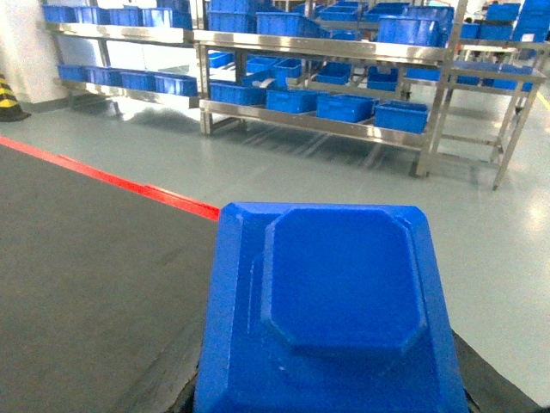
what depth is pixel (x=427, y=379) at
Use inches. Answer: 2.4 inches.
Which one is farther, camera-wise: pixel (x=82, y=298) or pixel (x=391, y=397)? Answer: Pixel (x=82, y=298).
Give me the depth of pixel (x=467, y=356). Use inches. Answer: 2.8 inches.
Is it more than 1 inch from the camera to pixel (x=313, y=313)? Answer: Yes.
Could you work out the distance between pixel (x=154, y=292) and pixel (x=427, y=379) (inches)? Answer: 15.0 inches.
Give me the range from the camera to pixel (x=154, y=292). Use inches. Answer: 15.6 inches.
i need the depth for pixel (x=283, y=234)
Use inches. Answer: 2.6 inches.
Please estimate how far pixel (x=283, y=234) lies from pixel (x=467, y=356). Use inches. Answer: 1.8 inches.
